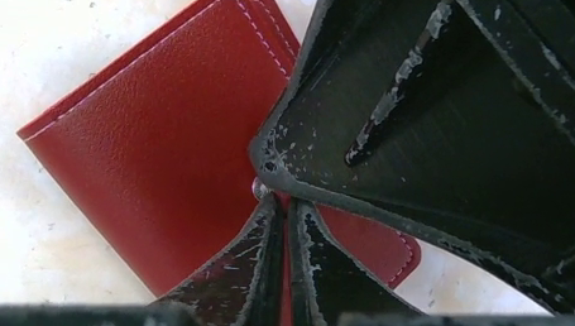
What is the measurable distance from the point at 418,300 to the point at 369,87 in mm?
125

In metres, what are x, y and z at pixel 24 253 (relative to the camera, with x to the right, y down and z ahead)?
(-0.073, 0.025, 0.155)

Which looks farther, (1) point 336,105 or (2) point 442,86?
(1) point 336,105

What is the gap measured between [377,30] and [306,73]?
0.071ft

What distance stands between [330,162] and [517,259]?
47 mm

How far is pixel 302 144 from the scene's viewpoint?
0.125m

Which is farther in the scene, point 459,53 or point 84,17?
point 84,17

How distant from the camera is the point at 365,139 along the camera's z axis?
10.7 centimetres

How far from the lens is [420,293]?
207 millimetres

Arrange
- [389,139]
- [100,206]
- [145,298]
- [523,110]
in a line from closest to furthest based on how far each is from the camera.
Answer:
[523,110]
[389,139]
[100,206]
[145,298]

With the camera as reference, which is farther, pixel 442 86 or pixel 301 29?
pixel 301 29

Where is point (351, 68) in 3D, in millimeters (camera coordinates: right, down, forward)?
(13, -19, 109)

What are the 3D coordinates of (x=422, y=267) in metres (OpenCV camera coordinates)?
(0.051, 0.039, 0.205)

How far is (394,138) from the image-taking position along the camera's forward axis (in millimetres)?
103

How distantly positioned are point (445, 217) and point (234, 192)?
0.218 feet

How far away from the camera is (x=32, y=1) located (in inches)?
5.73

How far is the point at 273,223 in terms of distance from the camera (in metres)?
0.124

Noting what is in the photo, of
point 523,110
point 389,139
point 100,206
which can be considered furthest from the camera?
point 100,206

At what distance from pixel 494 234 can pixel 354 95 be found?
0.039m

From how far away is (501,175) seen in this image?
86 mm

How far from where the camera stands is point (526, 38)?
6.4cm

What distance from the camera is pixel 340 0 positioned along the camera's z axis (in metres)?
0.101
